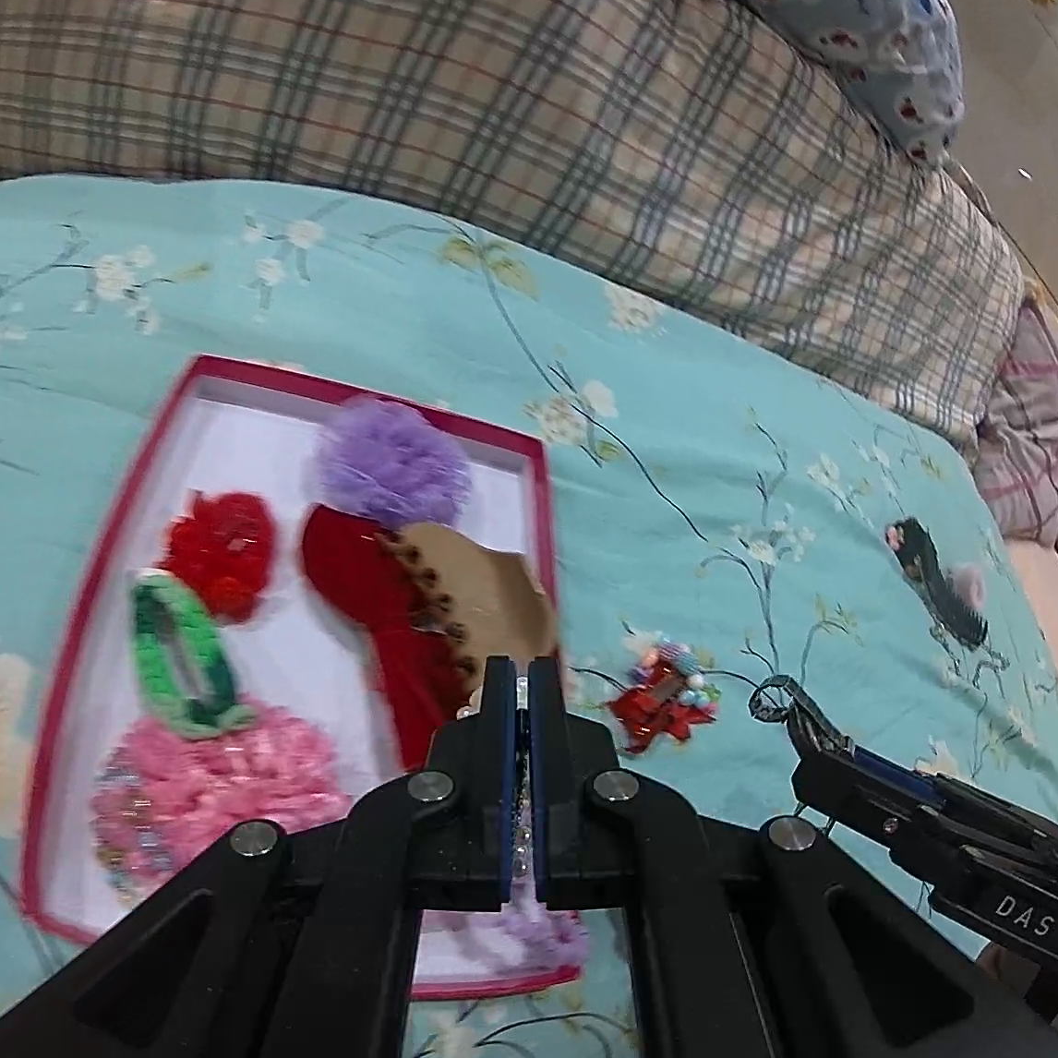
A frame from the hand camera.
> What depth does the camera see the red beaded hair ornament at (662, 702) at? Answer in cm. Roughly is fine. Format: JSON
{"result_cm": 29}
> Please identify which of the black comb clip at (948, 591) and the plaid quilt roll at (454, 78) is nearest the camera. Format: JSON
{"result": "plaid quilt roll"}
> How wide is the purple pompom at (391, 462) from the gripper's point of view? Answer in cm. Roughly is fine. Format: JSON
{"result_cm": 8}
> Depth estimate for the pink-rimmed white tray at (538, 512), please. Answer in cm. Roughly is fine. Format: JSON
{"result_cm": 31}
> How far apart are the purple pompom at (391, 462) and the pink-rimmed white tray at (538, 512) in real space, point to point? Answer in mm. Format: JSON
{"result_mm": 86}
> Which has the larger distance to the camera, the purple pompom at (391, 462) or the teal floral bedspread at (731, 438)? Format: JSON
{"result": "teal floral bedspread"}
